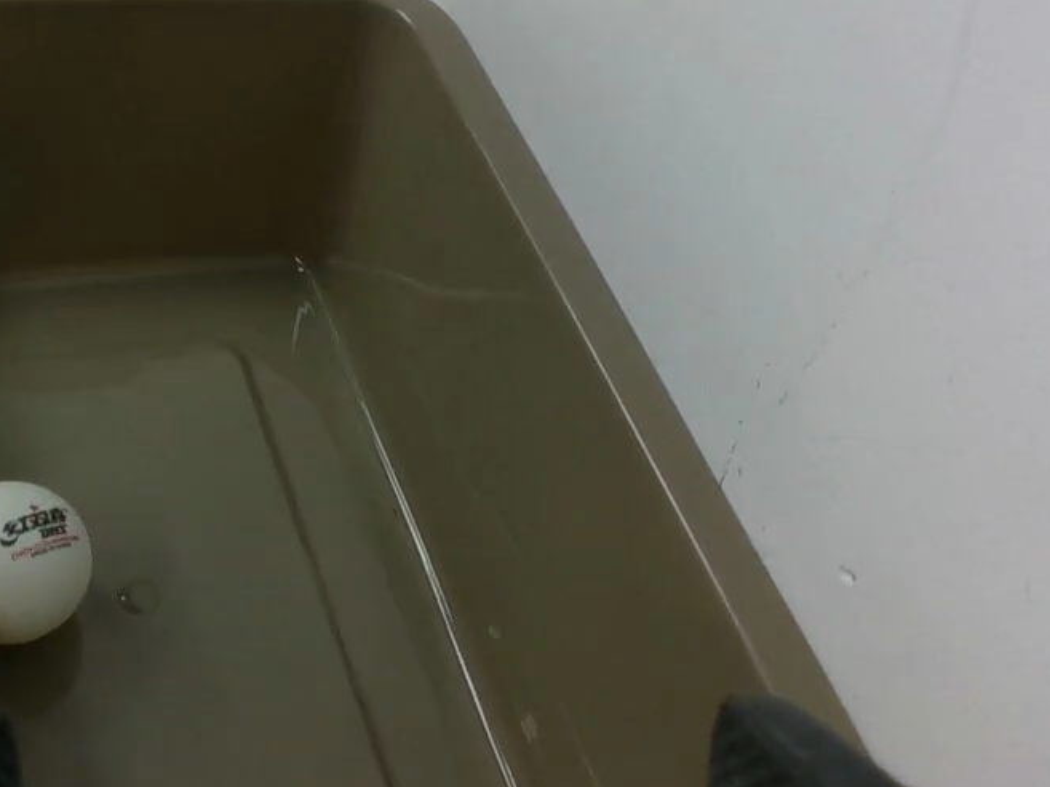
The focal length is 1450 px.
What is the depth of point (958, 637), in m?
0.26
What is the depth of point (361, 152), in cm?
42.3
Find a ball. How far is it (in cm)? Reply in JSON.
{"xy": [10, 541], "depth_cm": 33.7}
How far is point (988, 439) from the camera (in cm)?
24.9
